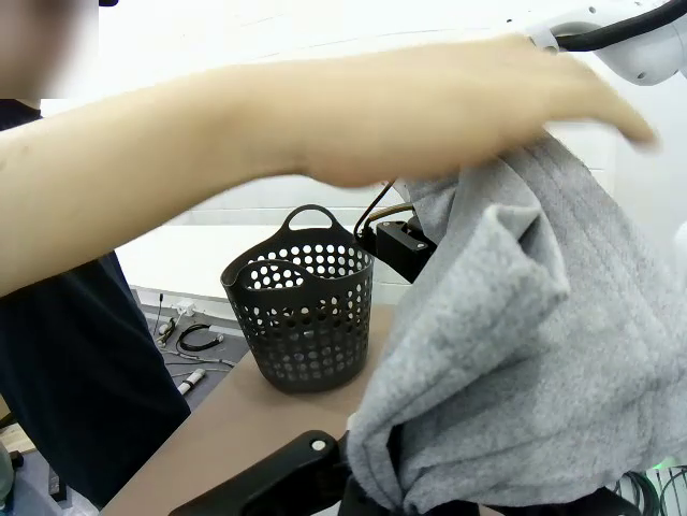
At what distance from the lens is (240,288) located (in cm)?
50.8

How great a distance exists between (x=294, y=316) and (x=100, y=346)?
0.925 feet

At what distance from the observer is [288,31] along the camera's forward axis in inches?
62.91

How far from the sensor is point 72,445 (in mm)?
409

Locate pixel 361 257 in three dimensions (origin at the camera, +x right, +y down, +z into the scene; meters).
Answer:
(0.033, -0.009, 0.656)

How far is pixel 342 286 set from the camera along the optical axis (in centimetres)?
52.4

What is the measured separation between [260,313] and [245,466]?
215mm

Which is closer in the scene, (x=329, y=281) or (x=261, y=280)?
(x=329, y=281)

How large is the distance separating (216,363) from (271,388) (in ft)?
4.899

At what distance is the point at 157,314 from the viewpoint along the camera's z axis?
2.411 metres

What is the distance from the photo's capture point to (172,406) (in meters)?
0.584

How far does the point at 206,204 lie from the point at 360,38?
47.84 inches

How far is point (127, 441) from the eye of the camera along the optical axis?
0.484 metres

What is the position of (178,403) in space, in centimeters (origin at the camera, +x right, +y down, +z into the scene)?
(-28.4, 24.6, 60.5)

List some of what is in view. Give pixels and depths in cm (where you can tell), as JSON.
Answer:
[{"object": "basket", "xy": [304, 318], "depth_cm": 52.2}, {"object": "grey cloth", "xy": [516, 376]}]

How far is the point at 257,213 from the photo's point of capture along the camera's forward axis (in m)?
1.982

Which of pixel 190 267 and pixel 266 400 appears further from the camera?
pixel 190 267
